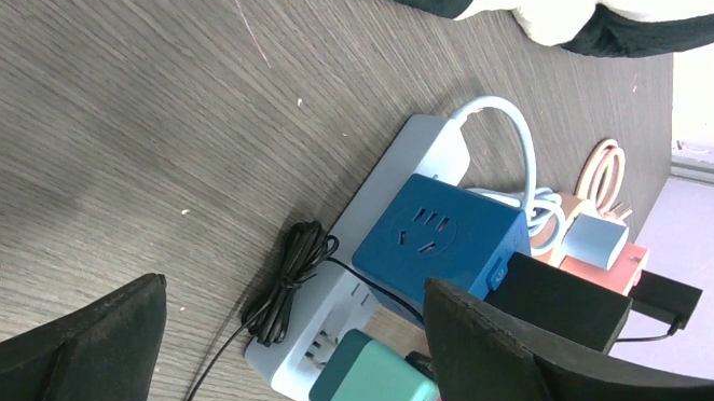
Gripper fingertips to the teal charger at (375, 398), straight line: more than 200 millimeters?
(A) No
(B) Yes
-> A
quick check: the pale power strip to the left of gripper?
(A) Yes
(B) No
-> B
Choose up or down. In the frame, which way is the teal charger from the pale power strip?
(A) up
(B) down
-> B
